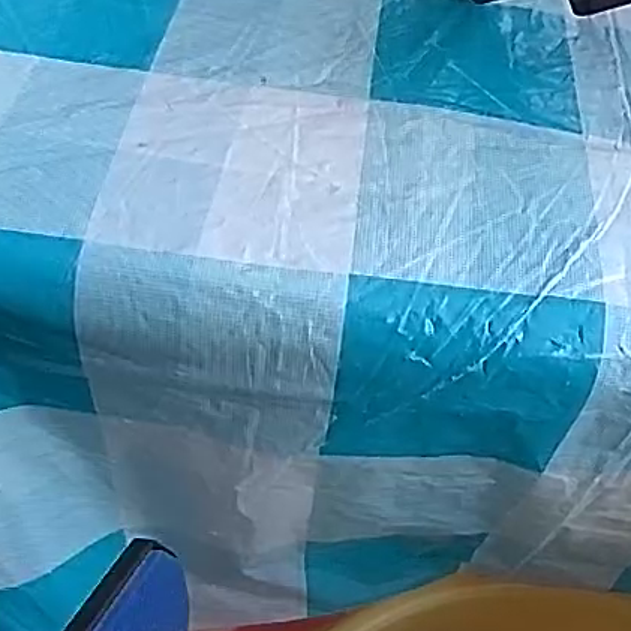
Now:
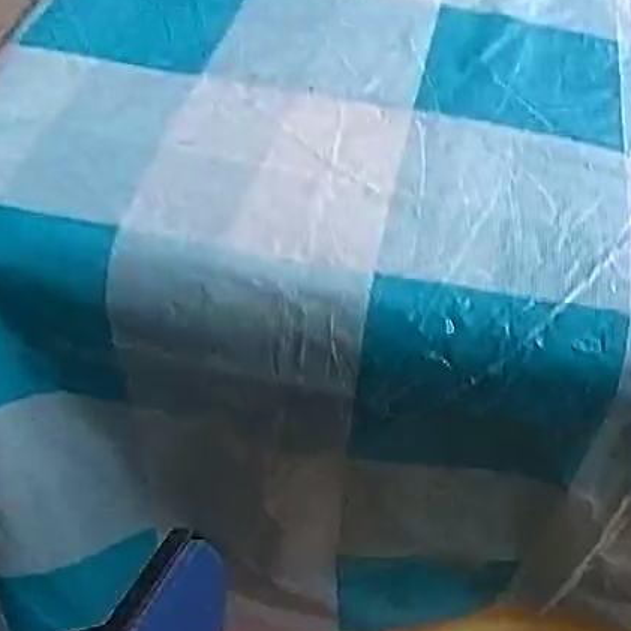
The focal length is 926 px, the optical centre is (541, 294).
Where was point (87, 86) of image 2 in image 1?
[32, 87]
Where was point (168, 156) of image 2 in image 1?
[125, 161]
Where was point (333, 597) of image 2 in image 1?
[301, 581]
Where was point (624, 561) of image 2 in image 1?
[590, 528]
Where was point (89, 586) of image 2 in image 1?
[61, 592]
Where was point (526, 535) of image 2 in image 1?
[495, 511]
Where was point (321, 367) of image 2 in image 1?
[298, 373]
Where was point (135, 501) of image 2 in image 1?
[104, 507]
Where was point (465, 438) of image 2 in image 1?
[443, 432]
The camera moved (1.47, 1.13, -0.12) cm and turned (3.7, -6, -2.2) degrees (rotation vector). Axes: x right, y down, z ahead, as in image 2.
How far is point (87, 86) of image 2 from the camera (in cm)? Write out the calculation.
In image 1: (32, 87)
Lens distortion: too large to triangulate
Depth ≈ 20.6 cm
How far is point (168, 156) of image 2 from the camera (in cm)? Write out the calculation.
In image 1: (125, 161)
Lens distortion: too large to triangulate
Depth ≈ 19.6 cm
